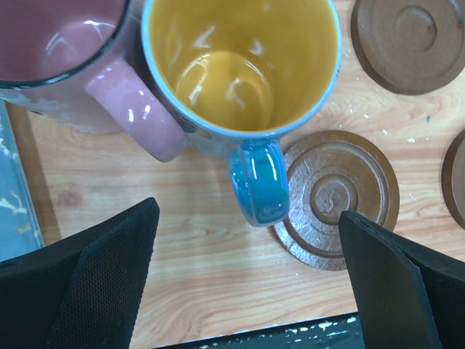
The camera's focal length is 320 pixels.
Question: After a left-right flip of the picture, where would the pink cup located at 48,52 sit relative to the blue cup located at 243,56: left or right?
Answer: right

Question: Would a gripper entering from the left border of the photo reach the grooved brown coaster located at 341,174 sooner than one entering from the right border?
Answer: no

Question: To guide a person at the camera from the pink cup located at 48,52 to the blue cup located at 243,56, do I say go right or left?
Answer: right

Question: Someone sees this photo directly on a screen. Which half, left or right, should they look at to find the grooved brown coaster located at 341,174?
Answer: right

